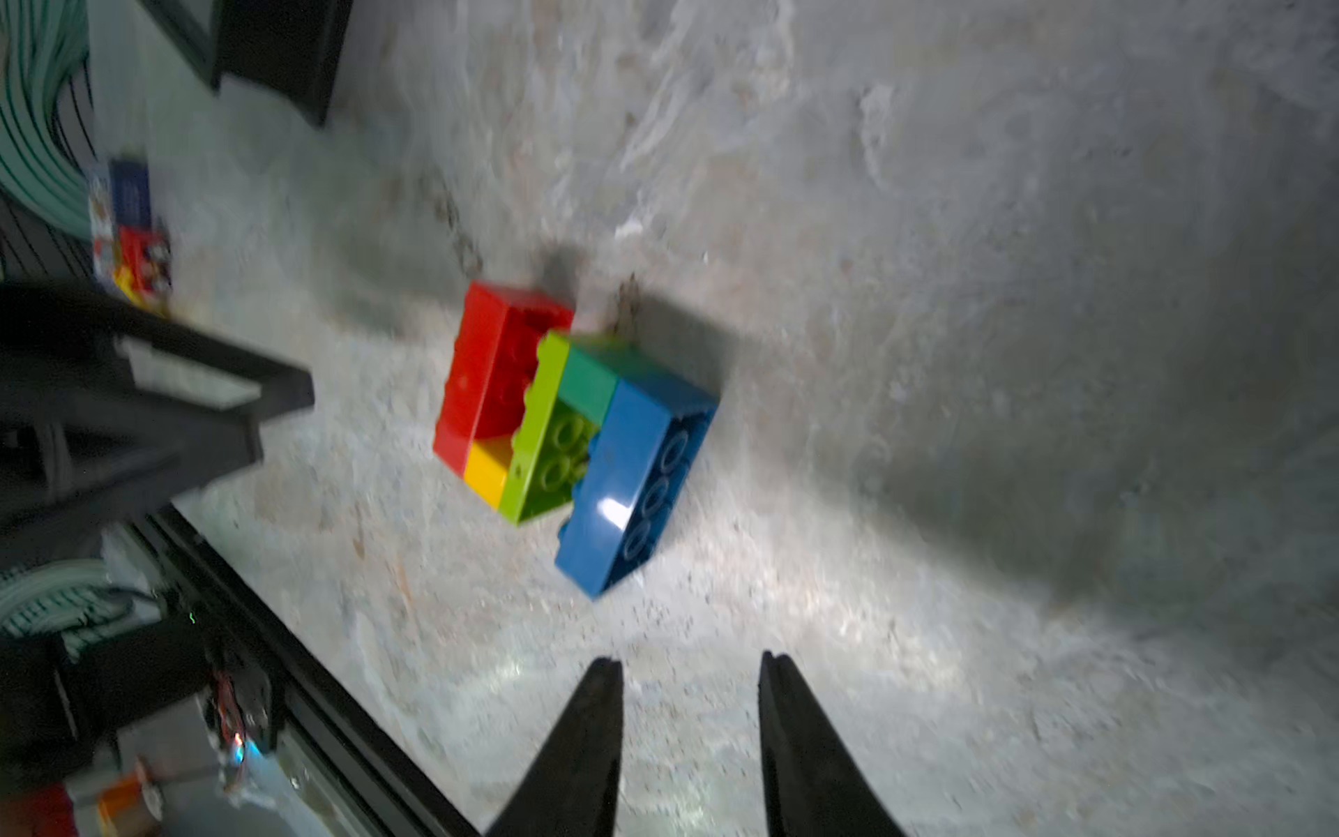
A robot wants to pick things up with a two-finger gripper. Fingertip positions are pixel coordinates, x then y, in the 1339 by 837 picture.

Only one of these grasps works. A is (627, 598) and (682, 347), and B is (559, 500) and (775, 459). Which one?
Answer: A

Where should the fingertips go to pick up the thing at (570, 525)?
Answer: [[538, 526], [617, 303]]

